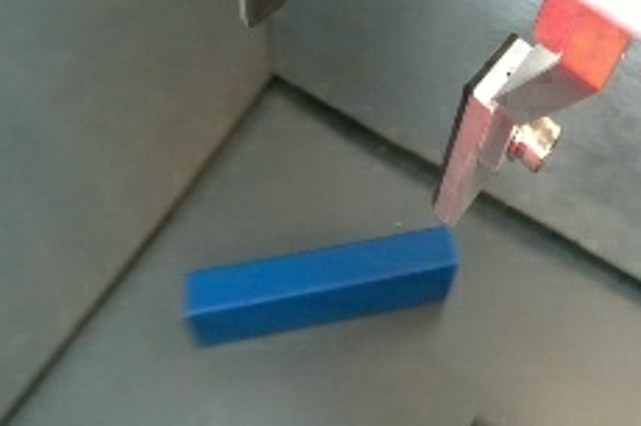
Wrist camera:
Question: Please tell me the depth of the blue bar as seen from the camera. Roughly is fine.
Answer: 23 centimetres.

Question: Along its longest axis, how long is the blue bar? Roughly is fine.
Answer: 15 centimetres.

